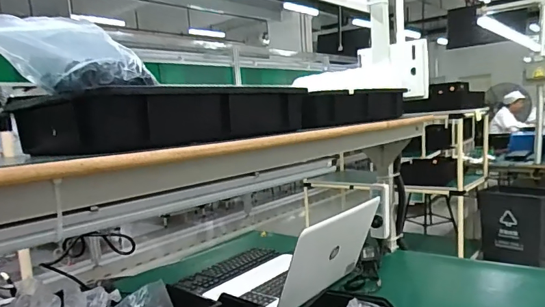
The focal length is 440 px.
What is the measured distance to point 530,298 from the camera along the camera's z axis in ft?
3.30

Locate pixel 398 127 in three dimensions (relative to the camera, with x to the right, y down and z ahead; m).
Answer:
(0.311, -0.063, 1.106)

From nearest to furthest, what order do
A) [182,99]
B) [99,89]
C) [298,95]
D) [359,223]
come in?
1. [99,89]
2. [182,99]
3. [298,95]
4. [359,223]

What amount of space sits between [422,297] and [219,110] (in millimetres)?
731

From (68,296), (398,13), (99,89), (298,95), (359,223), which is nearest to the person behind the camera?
(99,89)

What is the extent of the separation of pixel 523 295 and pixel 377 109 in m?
0.56

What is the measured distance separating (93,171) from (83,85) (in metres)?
0.11

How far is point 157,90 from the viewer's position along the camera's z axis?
579 millimetres

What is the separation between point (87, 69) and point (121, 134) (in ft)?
0.28

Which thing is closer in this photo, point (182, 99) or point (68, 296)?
point (182, 99)

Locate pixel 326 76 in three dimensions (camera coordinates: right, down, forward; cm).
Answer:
(15.4, -21.6, 128.3)

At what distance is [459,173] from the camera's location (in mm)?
2557

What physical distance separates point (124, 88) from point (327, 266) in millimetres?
714

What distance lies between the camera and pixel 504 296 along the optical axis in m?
1.03

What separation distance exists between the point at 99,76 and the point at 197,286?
2.559 ft

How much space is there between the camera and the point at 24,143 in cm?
68.0

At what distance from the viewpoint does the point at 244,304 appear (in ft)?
3.21

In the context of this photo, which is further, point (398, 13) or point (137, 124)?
point (398, 13)

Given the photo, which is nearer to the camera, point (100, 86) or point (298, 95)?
point (100, 86)

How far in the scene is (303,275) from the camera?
3.222ft

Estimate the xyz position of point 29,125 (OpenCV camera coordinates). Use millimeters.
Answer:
(-353, -39, 647)

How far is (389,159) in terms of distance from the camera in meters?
1.37

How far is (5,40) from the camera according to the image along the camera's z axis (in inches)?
20.81
